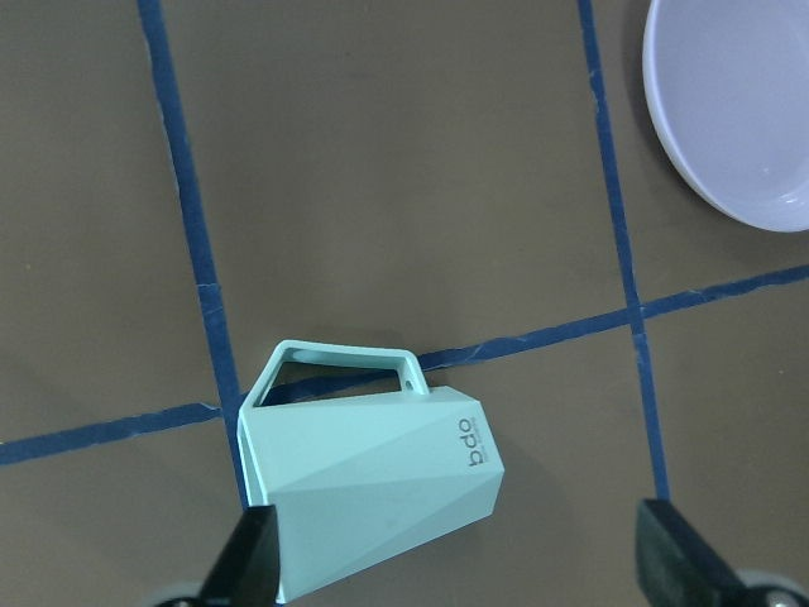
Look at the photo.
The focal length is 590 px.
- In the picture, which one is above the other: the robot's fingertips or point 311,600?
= the robot's fingertips
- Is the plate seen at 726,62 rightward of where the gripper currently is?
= yes
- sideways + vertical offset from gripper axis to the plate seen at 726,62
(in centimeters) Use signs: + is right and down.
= [19.0, -18.8]
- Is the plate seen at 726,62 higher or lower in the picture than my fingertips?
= higher
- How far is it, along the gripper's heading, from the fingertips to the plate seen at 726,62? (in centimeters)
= 23.9
